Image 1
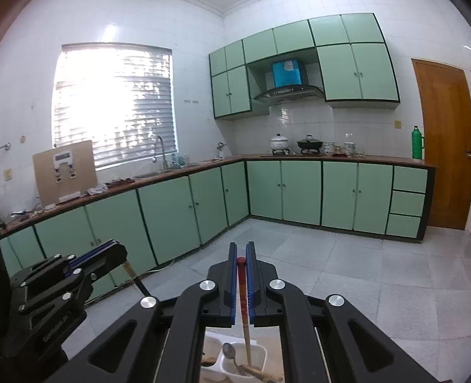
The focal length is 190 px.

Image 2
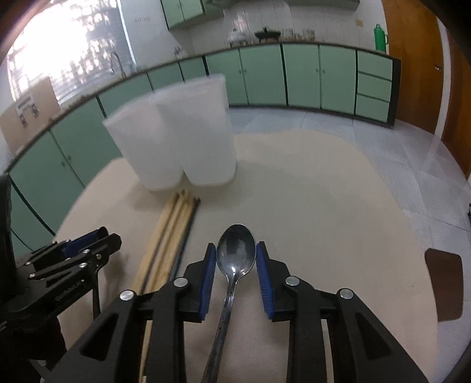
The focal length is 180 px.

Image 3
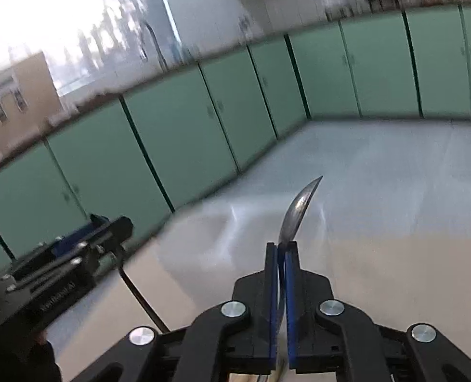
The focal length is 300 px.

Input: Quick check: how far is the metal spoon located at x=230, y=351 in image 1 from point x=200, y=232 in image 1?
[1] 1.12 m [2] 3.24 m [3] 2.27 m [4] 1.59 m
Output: 4
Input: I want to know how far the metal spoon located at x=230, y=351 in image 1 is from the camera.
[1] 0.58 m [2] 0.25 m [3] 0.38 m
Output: 2
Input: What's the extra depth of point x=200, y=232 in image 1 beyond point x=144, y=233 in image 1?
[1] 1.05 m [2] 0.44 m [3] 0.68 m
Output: 2
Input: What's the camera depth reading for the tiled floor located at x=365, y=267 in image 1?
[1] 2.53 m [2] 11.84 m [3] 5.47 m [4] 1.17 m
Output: 4
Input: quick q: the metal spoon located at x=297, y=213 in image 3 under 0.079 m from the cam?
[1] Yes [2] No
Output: 2
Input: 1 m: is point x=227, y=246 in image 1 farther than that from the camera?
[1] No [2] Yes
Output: 2
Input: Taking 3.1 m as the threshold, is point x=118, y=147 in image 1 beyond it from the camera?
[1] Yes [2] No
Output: 2
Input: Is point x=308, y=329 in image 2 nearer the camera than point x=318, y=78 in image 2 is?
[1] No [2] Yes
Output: 2
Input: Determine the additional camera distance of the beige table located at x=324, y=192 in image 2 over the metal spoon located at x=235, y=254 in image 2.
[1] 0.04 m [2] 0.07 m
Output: 2
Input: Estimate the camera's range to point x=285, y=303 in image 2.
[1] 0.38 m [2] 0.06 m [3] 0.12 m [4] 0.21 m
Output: 2
